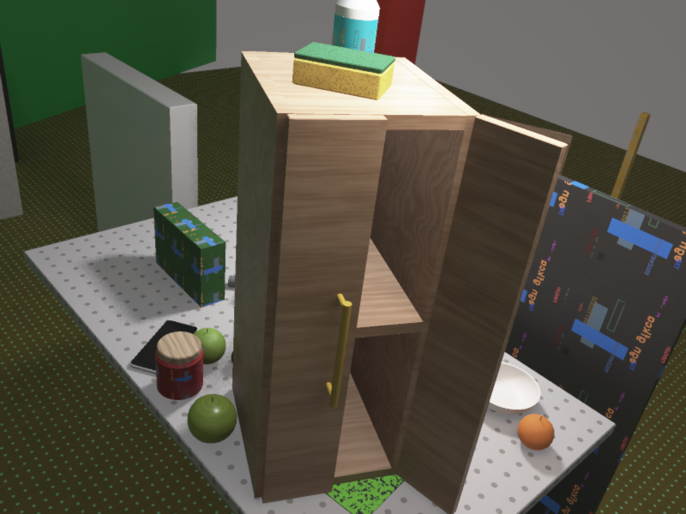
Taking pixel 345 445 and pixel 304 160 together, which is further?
pixel 345 445

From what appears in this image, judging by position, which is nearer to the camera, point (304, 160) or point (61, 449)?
point (304, 160)

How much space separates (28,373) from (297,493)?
5.596 feet

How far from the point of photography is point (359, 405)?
3.773 ft

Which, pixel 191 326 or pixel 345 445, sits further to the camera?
pixel 191 326

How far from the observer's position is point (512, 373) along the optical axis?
1269mm

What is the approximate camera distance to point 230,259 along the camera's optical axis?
1.558m

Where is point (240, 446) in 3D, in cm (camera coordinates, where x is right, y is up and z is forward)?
(-17.0, -31.5, 106.6)

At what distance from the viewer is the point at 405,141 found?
0.912 m

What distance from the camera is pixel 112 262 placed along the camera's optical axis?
4.898 feet

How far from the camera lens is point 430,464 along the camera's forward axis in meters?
0.981

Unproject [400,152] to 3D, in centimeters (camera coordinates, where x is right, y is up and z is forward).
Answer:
(8.3, 15.1, 93.2)

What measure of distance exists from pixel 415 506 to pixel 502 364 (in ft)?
1.249

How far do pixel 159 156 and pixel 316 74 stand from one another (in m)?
1.760

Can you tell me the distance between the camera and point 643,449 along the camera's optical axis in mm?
2325

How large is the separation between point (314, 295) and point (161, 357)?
430mm

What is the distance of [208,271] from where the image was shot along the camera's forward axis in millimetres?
1346

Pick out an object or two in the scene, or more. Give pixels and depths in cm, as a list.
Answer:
- jar [179,366]: 109.8 cm
- bowl [514,391]: 125.3 cm
- sponge [343,70]: 74.0 cm
- box [190,254]: 134.8 cm
